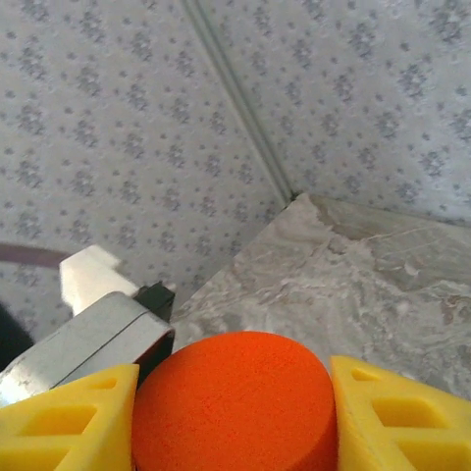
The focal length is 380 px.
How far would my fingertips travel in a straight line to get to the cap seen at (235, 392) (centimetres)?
0.8
